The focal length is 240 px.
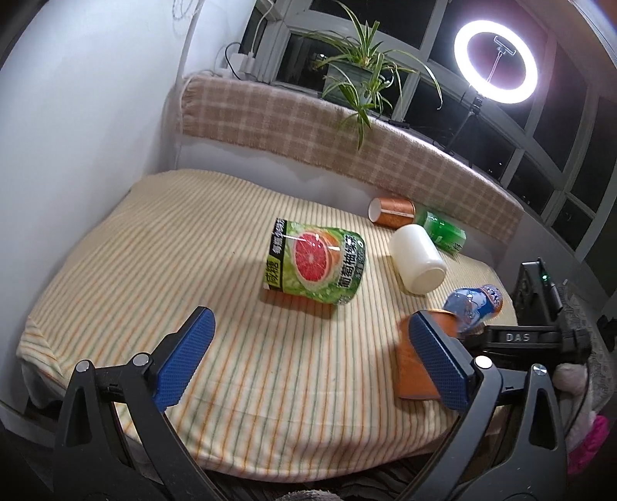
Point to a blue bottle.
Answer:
(472, 305)

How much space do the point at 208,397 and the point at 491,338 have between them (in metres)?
0.224

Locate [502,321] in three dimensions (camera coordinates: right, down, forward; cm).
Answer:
(39.7, 16.1, 34.8)

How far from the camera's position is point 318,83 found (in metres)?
1.007

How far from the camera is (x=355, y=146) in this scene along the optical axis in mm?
442

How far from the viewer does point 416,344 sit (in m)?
0.094

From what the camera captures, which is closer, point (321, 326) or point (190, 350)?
point (190, 350)

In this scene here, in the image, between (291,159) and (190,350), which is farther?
(291,159)

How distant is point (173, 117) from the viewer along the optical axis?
39.6 cm

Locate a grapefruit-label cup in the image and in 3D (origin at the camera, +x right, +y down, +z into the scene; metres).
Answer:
(314, 266), at (0.005, 0.021, 0.222)

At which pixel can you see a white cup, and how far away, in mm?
(417, 254), 317 mm

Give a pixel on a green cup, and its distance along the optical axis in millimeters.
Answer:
[444,231], 474 millimeters

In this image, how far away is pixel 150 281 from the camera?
0.210 m

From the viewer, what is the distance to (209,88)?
0.373 meters

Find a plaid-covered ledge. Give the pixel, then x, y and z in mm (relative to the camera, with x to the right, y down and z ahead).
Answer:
(309, 131), at (-1, -218, 428)

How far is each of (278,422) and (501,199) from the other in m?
0.670

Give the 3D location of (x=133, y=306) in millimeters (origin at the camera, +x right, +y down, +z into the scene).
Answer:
(-172, 61, 180)

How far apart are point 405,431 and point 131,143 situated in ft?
1.884

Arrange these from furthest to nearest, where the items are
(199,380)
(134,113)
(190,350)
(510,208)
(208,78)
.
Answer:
(510,208)
(208,78)
(134,113)
(199,380)
(190,350)

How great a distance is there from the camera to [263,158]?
1.541ft

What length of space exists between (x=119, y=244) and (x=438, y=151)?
0.593 m

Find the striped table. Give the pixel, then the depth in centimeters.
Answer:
(193, 247), 27.1 centimeters

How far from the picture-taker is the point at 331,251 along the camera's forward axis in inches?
8.88
